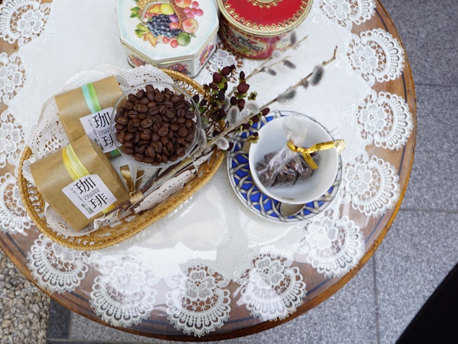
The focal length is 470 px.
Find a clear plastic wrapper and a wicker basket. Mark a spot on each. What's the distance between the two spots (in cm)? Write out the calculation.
Clear plastic wrapper: at (286, 161), depth ≈ 58.0 cm
Wicker basket: at (122, 227), depth ≈ 61.3 cm
Difference across the image ≈ 22.7 cm
Depth difference = 61.3 - 58.0 = 3.3 cm
Total distance = √(difference across the image² + depth difference²) = √(22.7² + 3.3²) = 22.9 cm
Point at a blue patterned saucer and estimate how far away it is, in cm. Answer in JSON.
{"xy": [259, 197], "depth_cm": 62.7}
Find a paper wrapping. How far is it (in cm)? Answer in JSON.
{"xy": [78, 183], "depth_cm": 55.0}
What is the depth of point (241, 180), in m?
0.629
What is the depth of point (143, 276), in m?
0.631
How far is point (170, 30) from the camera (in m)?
0.606
